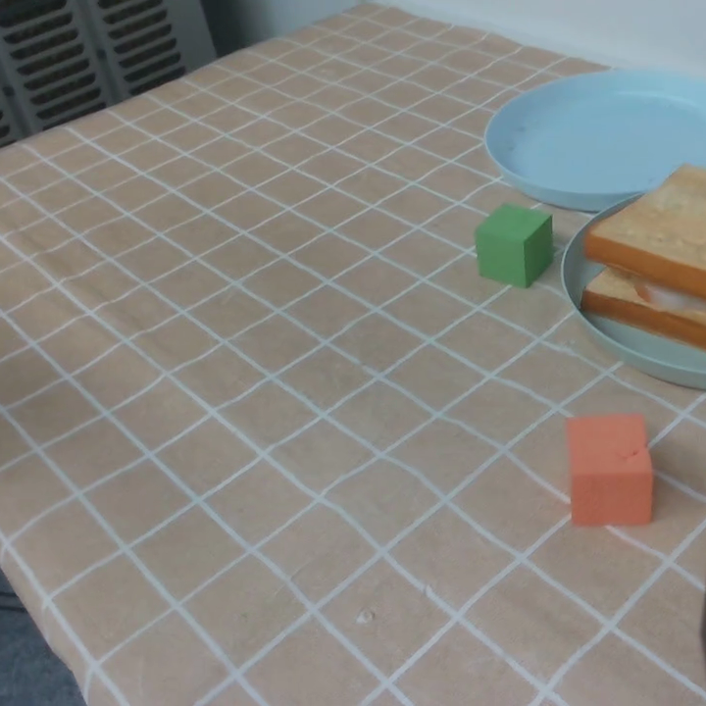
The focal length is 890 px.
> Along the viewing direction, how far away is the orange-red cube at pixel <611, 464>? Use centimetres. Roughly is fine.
Approx. 38 centimetres.
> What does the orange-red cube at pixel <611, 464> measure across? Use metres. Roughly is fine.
Approx. 0.03 metres.
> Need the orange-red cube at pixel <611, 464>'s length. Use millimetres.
Approx. 48 millimetres.
